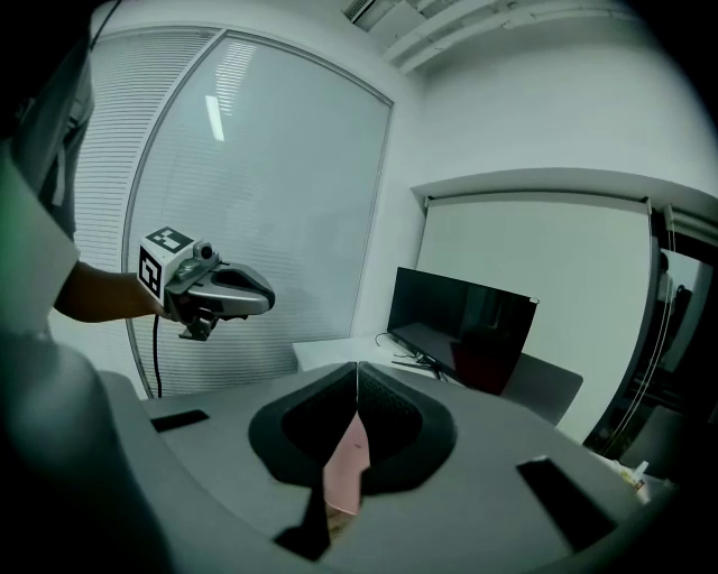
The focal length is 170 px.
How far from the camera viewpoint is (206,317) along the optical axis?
18.4cm

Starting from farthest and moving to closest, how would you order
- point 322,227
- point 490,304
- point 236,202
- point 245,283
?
point 322,227 > point 236,202 > point 490,304 > point 245,283

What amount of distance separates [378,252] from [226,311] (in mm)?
897

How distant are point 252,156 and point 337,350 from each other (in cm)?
97.9

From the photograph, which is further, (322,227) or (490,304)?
(322,227)

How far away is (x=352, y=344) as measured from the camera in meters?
0.92

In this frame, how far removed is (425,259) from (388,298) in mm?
367

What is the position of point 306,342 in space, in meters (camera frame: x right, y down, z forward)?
(-0.283, 0.310, 0.849)

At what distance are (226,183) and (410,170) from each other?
1.06 meters

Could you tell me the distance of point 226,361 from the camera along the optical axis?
2.104ft

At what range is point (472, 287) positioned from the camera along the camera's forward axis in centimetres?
54.4

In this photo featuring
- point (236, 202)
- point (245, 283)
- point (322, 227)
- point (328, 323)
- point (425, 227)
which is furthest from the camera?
point (425, 227)

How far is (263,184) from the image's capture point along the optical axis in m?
0.60

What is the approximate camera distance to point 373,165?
0.85 meters

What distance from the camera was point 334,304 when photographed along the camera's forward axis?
35.67 inches

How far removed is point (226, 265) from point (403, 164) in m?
1.17

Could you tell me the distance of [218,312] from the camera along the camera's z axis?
0.16m

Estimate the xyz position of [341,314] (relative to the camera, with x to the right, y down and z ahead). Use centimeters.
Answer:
(-10.5, 17.2, 94.1)

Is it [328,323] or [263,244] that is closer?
[263,244]

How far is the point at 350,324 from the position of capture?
992mm

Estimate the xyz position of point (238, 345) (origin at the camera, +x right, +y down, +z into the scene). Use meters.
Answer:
(-0.567, 0.289, 0.665)

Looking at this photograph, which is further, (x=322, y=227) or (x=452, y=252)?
(x=452, y=252)

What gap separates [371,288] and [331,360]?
18.82 inches
